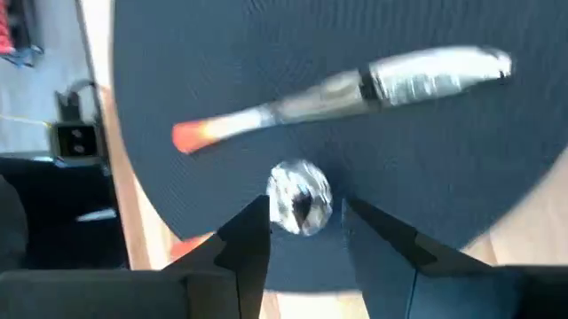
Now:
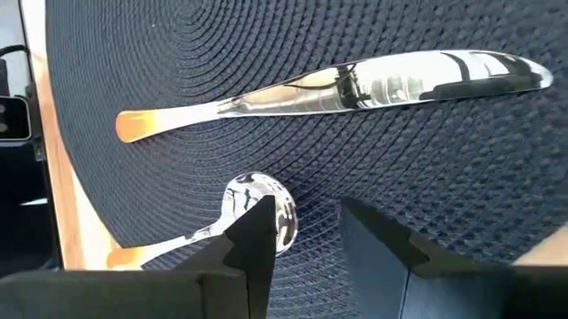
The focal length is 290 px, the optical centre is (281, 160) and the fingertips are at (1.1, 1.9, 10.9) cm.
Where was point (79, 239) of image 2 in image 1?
[144, 240]
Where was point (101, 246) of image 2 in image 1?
[162, 243]
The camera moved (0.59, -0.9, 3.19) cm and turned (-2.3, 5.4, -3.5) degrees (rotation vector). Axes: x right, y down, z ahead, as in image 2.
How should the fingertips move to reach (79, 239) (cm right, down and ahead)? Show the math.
In image 1: (144, 240)
Lens distortion: small
With the camera's turn undone = (144, 240) rotated by (2.3, -5.4, 3.5) degrees = (106, 222)
Parallax in x = 106 − 79 = 27 px
Pixels from centre = 106 − 281 = -175 px
Depth = (focal length × move right − pixels from centre × move ahead) ÷ parallax = (290 × 0.59 − (-175) × 3.19) ÷ 27 = (171.1 − (-558.25)) ÷ 27 = 729.35 ÷ 27 = 27.0 cm
Right of the camera ≈ -19.1 cm
Down from the camera ≈ 7.5 cm
Offset = (right, down, depth) − fingertips = (-19.1, 7.5, 27.0) − (1.1, 1.9, 10.9) = (-20.2, 5.6, 16.1) cm
Between the fingers? no
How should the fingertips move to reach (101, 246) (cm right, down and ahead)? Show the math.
In image 1: (162, 243)
Lens distortion: small, but the parallax is too slight for a reliable depth
Depth ≈ 24.6 cm
Right of the camera ≈ -15.5 cm
Down from the camera ≈ 7.4 cm
Offset = (right, down, depth) − fingertips = (-15.5, 7.4, 24.6) − (1.1, 1.9, 10.9) = (-16.6, 5.5, 13.7) cm
Between the fingers? no
